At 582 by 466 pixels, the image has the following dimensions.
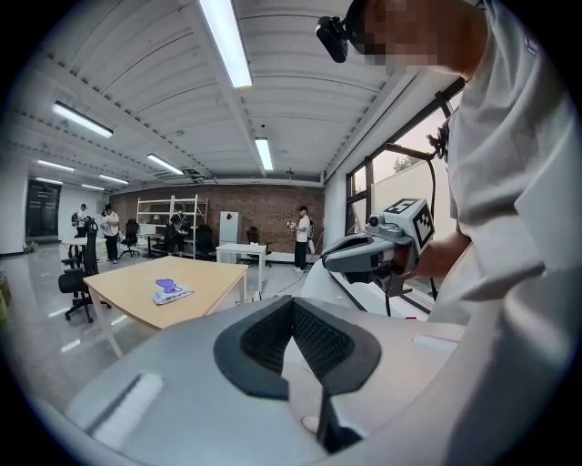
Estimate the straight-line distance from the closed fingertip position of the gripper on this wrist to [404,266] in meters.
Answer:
0.157

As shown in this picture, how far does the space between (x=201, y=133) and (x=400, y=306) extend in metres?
4.324

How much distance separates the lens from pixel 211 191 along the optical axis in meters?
4.415

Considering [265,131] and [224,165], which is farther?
[224,165]

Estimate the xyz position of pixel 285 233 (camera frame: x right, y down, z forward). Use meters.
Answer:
(-0.151, 0.093, 4.481)

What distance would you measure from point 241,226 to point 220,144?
95.83 inches

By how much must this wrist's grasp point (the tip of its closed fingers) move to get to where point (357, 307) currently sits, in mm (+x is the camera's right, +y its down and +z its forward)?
(1081, 1189, 1814)

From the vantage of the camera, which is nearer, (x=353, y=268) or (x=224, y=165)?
(x=353, y=268)

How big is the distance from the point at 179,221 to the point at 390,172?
5.089 metres

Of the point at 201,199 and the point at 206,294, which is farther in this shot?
the point at 201,199

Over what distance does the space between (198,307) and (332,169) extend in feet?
12.376

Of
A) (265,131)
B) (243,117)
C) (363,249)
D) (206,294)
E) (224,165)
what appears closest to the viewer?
(363,249)

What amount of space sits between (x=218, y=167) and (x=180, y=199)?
65.06 inches

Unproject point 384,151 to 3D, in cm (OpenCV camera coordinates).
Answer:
(163.2, -138.1, 192.4)

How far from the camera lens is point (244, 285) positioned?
134.1cm

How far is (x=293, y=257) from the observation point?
175.33 inches

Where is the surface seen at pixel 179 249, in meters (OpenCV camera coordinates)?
(-3.395, 0.590, 3.512)

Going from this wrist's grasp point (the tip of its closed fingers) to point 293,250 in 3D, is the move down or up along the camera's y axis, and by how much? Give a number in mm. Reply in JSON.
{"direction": "down", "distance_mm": 614}

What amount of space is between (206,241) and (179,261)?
3055mm

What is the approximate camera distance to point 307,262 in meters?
4.503

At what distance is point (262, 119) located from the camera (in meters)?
1.916

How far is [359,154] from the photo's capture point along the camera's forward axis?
90.85 inches

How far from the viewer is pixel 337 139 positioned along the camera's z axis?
2355 mm

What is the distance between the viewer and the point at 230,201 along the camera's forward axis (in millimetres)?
4437

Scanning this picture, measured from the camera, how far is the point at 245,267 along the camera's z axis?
1341mm

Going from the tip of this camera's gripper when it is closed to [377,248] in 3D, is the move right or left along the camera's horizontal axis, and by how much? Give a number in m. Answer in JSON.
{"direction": "right", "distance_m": 0.106}

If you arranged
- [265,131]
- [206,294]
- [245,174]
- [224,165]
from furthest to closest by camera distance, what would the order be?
[245,174]
[224,165]
[265,131]
[206,294]
